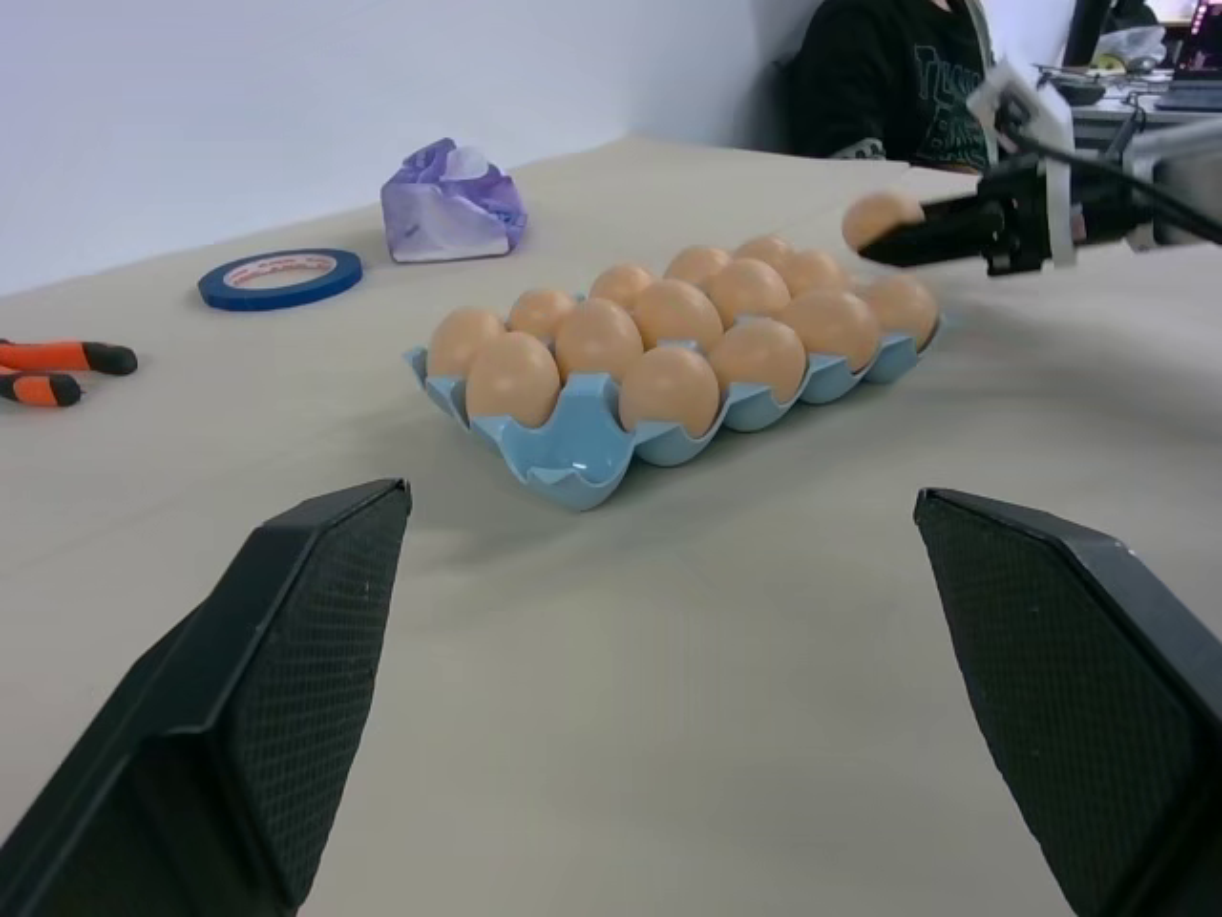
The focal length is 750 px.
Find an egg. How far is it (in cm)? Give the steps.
Pixel: (516, 377)
Edges: (471, 370), (559, 385)
Size in the image = √((559 - 471)² + (385 - 370)²) = 89 px
True size ≈ 3.7 cm
Depth = focal length · true size / size in the image = 750 · 3.7 / 89 = 31.2 cm
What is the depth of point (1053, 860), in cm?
7.3
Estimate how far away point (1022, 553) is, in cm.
7.8
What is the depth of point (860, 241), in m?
0.417
